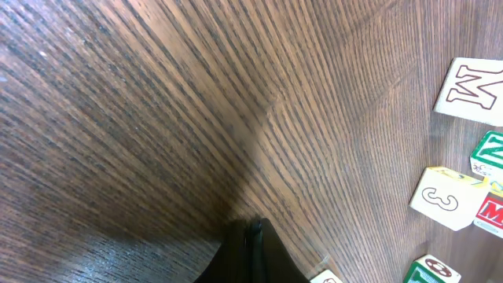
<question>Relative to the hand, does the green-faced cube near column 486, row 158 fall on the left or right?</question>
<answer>right</answer>
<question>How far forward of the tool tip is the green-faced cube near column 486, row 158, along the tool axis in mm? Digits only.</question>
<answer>110</answer>
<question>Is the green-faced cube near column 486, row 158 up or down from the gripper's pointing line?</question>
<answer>down</answer>
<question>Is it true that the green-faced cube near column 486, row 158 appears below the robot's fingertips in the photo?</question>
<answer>no</answer>
